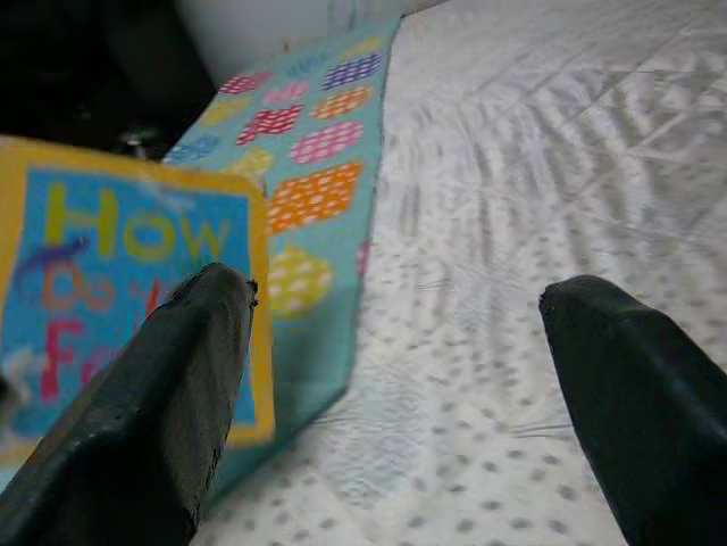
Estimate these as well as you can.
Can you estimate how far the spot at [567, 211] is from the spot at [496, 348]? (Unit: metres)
0.166 m
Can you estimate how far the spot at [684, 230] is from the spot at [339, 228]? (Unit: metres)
0.325 m
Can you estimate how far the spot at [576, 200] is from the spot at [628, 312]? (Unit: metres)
0.384 m
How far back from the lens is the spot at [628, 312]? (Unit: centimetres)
7.6 cm
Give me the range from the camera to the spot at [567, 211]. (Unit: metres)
0.416 m
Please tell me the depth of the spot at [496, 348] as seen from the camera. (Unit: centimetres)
32.7 cm
